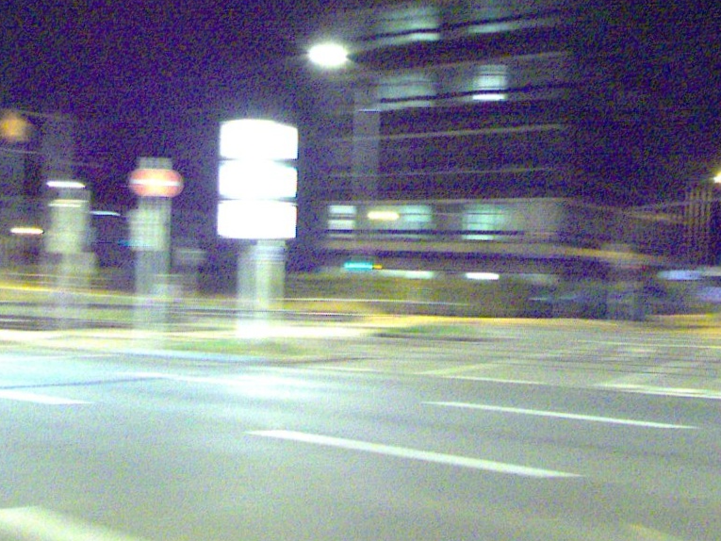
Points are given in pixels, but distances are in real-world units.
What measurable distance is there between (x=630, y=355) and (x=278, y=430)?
37.5 feet

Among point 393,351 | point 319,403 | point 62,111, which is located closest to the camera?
point 319,403

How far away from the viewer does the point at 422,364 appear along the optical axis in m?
15.7

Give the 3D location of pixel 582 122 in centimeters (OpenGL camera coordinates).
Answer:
(1290, 826, -5524)

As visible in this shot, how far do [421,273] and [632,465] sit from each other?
42629 millimetres

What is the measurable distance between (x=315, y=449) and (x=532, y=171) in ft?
148

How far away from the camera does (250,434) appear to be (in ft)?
27.1

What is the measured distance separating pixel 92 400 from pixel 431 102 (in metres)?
47.1

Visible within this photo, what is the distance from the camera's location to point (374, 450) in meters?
7.64

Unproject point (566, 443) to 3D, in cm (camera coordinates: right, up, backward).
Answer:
(179, -146, -820)

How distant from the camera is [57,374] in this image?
13449 millimetres

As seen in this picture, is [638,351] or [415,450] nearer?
[415,450]

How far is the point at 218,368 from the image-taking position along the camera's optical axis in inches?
572

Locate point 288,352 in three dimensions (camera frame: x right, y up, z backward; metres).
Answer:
(-1.40, -1.51, -17.76)

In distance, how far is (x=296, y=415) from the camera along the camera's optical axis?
30.7ft

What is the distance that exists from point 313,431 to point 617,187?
173 feet

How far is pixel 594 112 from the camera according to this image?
54255 mm

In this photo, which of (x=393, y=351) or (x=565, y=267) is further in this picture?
(x=565, y=267)

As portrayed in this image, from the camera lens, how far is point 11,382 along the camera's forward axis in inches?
474

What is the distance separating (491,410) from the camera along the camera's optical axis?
10129 mm

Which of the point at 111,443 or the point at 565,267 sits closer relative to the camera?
the point at 111,443

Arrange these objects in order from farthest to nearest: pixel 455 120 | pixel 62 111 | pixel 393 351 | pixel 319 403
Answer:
pixel 455 120, pixel 62 111, pixel 393 351, pixel 319 403

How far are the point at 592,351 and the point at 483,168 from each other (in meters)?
35.3
